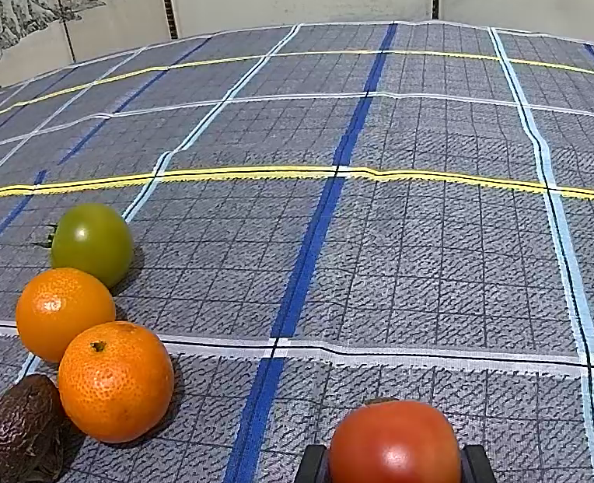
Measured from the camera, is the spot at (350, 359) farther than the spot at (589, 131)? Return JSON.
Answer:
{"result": false}
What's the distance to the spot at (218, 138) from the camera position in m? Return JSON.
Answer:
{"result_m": 0.290}
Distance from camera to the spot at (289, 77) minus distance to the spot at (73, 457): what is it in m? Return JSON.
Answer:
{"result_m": 0.230}
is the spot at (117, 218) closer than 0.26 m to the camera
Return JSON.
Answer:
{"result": true}
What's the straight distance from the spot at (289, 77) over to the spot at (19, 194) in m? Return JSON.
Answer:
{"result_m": 0.217}
